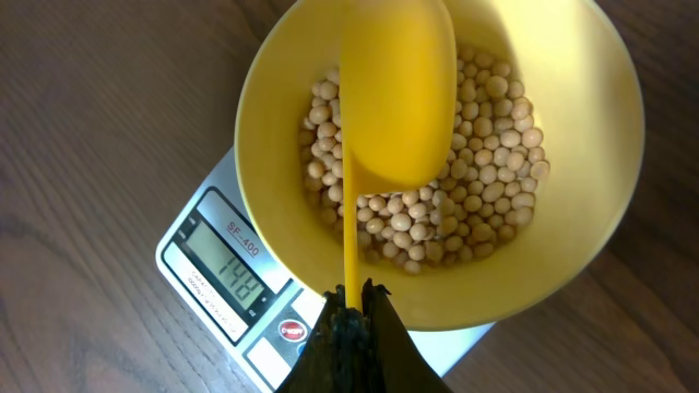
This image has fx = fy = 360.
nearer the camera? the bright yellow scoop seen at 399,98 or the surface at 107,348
bright yellow scoop seen at 399,98
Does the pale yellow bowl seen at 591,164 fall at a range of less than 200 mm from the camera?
Yes
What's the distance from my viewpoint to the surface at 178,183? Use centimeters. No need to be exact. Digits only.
22
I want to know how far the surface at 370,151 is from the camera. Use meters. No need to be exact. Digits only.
0.10
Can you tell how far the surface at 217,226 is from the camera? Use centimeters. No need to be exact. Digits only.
19
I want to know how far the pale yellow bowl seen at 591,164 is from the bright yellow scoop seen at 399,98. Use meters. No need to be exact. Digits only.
0.06
